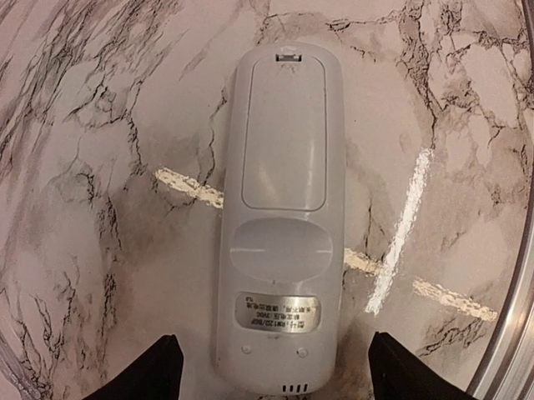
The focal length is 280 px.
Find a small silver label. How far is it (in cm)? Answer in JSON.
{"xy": [276, 314], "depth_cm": 8.5}
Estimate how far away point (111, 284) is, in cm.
11.2
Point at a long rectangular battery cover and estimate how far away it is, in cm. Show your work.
Position in the image: (284, 133)
Opposite edges: (247, 132), (325, 134)
Apparent span = sqrt((325 - 247)**2 + (134 - 132)**2) = 78 px
True span ~ 2.7 cm
Distance from the camera = focal length * true span / apparent span = 280 * 2.7 / 78 = 9.7 cm
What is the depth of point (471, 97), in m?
0.11
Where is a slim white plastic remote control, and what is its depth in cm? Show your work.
Position in the image: (279, 208)
Opposite edges: (222, 213), (343, 223)
Apparent span = sqrt((343 - 222)**2 + (223 - 213)**2) = 121 px
True span ~ 4.2 cm
Distance from the camera = focal length * true span / apparent span = 280 * 4.2 / 121 = 9.7 cm
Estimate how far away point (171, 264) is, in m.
0.11
